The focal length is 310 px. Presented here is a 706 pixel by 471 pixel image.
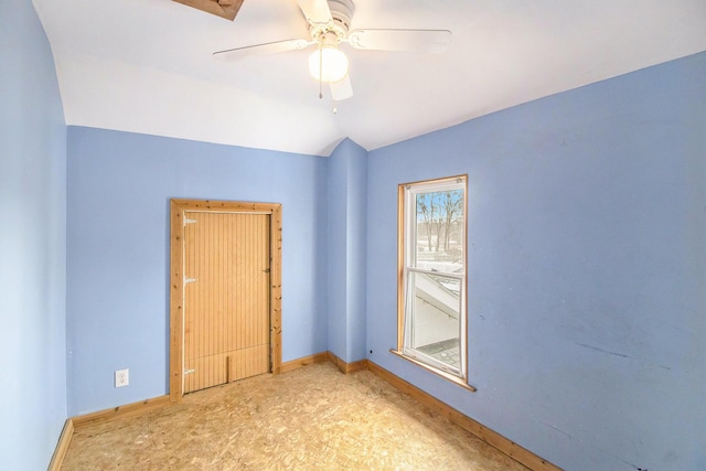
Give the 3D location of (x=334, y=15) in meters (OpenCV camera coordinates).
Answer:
(-0.09, -1.07, 1.51)

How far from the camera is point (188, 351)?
9.53ft

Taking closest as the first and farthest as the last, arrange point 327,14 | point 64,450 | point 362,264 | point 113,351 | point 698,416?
1. point 327,14
2. point 698,416
3. point 64,450
4. point 113,351
5. point 362,264

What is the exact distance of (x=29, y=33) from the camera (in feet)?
5.01

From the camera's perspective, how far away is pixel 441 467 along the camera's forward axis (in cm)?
204

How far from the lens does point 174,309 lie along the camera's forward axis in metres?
2.78

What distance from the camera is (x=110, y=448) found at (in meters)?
2.22

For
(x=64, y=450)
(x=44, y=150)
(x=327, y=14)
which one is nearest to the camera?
(x=327, y=14)

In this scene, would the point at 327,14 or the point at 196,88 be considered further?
the point at 196,88

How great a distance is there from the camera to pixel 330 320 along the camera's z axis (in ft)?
11.9

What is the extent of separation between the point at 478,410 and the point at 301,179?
2.72 m

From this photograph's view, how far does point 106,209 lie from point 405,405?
9.87 ft

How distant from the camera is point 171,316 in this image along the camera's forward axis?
2.76m

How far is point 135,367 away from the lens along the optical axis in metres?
2.63

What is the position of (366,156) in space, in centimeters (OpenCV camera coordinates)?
(15, -89, 347)

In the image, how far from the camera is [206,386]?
3000 mm

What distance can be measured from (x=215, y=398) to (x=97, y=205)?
1.93 meters

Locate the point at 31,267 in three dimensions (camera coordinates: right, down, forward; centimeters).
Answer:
(-167, 17, 161)

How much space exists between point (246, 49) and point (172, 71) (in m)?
1.11

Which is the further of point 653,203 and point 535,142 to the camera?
point 535,142

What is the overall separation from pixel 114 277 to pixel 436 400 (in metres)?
2.87

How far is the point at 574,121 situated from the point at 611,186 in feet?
1.47

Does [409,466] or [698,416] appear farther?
[409,466]
